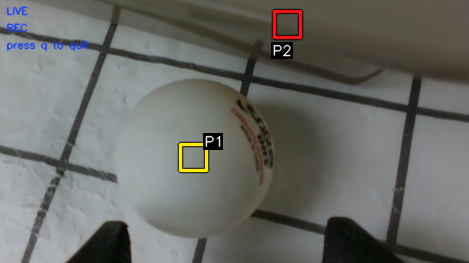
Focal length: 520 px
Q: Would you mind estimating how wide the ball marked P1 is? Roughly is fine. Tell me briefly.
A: Width-wise, the ball marked P1 comes in at 4 cm.
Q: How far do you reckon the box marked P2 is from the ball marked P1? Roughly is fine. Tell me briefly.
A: Between the box marked P2 and the ball marked P1, the distance is 6 cm.
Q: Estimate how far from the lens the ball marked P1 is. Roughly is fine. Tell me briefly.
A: The ball marked P1 is at a depth of 11 cm.
